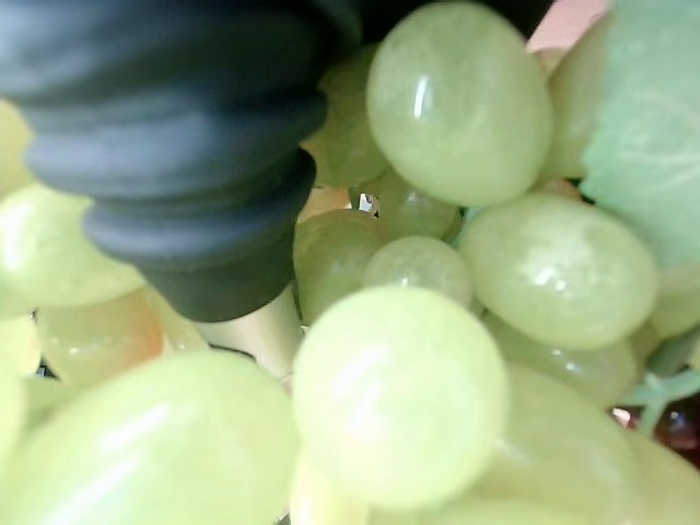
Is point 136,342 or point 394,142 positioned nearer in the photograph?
point 394,142

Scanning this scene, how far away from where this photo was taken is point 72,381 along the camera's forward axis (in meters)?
0.088

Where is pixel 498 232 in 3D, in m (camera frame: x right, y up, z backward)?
(0.033, 0.009, -0.069)

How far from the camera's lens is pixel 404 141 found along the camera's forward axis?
63mm

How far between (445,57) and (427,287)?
0.139 ft

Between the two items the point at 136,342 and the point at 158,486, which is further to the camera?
the point at 136,342

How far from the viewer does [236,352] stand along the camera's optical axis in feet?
0.281

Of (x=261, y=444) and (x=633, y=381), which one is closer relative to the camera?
(x=261, y=444)

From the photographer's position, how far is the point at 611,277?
0.058m

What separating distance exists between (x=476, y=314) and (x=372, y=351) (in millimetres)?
38

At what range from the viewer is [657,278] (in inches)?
2.44

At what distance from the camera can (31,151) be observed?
0.052m

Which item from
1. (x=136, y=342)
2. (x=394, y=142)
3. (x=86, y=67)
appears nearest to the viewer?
(x=86, y=67)

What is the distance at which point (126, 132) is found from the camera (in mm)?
49

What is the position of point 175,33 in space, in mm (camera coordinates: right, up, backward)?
(-19, 30, -42)

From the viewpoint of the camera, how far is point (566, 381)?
7.5 cm

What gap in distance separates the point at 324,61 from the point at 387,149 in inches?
0.88

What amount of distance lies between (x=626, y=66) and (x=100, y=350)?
12.3cm

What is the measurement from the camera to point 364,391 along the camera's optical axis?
49 millimetres

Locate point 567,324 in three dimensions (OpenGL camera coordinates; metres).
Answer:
(0.042, -0.008, -0.062)

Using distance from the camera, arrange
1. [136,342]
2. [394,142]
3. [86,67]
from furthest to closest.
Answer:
[136,342] > [394,142] > [86,67]

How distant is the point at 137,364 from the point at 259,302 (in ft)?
0.145
